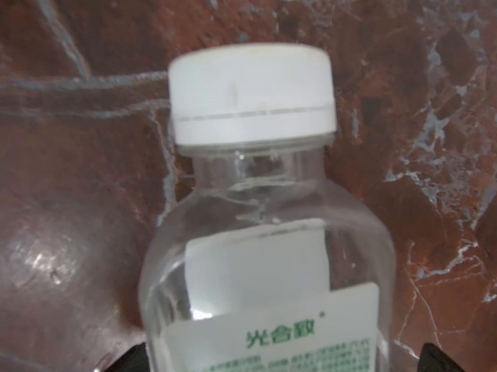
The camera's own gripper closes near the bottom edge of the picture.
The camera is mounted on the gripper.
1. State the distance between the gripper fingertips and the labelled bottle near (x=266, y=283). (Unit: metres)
Approx. 0.046 metres
